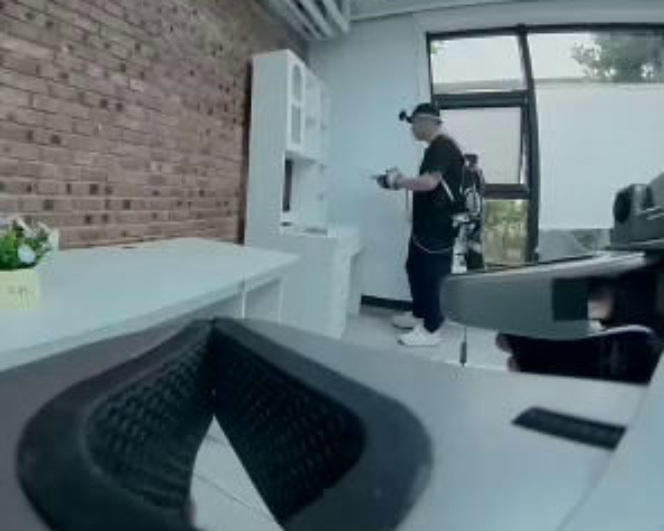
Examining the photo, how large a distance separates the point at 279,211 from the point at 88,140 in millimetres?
1216

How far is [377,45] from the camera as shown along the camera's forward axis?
2860 mm

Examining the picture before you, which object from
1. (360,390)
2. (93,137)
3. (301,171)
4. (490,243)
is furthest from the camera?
(490,243)

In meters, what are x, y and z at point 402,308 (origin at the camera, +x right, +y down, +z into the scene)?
(0.616, 0.376, 3.209)

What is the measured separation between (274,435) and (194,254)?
4.178ft

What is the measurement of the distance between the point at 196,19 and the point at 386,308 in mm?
2759

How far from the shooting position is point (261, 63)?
6.098 ft

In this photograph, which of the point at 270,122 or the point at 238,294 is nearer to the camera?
the point at 238,294

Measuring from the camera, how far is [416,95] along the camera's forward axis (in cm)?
291.0

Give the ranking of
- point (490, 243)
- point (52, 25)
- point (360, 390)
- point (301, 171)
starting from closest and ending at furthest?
point (360, 390)
point (52, 25)
point (301, 171)
point (490, 243)

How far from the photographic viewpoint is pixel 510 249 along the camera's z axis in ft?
11.288

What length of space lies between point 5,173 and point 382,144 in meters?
2.891

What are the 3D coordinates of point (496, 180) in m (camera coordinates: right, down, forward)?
(1.593, -0.718, 3.264)

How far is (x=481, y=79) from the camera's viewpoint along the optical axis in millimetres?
2969

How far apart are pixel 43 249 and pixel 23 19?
2.693 ft

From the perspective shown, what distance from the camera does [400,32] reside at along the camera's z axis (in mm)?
2810

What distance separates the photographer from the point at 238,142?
1974mm

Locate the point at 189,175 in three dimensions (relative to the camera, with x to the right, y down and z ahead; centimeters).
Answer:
(-70.5, -43.8, 156.6)

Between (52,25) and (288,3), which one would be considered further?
(288,3)

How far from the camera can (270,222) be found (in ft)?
6.696

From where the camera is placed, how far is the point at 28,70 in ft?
2.087

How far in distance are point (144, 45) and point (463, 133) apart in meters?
2.982
